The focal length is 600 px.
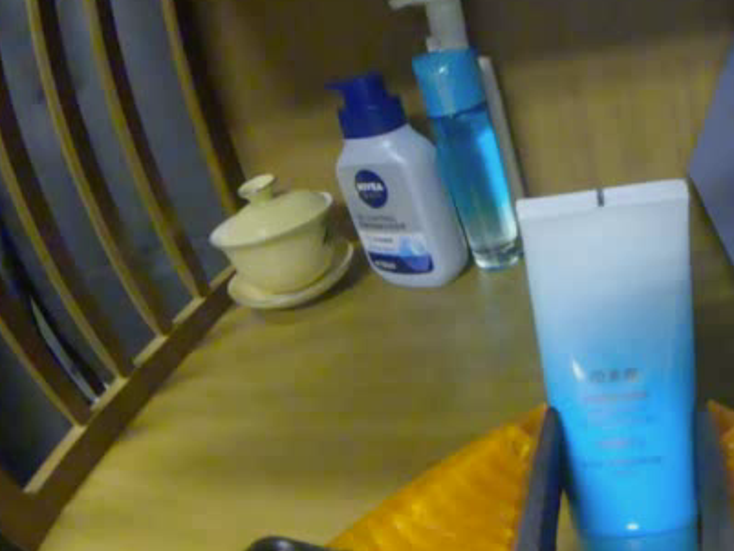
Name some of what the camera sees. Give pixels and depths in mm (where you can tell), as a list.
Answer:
- wooden counter (306, 420): 288 mm
- white lotion bottle (398, 196): 340 mm
- small lidded cup (279, 237): 369 mm
- blue-and-white tube (614, 365): 116 mm
- clear blue pump bottle (462, 136)

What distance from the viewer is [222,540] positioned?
0.229 m

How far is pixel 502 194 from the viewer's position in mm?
356

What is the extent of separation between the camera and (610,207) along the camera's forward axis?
109 millimetres

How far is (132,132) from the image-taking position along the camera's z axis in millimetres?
362

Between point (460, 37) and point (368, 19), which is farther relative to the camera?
point (368, 19)

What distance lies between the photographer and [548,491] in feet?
0.351

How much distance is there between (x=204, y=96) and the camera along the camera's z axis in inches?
17.00

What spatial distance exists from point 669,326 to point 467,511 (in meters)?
0.059

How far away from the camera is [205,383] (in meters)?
0.350

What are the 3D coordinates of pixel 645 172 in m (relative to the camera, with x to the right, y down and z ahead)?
(0.190, -0.081, 0.375)

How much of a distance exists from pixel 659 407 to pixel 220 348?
31.2 cm

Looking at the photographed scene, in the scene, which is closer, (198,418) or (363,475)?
(363,475)

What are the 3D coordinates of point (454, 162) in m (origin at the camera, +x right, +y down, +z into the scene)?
(0.050, -0.075, 0.340)

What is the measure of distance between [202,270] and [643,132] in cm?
32.8

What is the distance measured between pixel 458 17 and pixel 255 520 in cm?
32.2

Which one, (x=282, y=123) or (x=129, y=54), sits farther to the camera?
(x=282, y=123)

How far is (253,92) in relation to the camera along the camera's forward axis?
43.4 centimetres
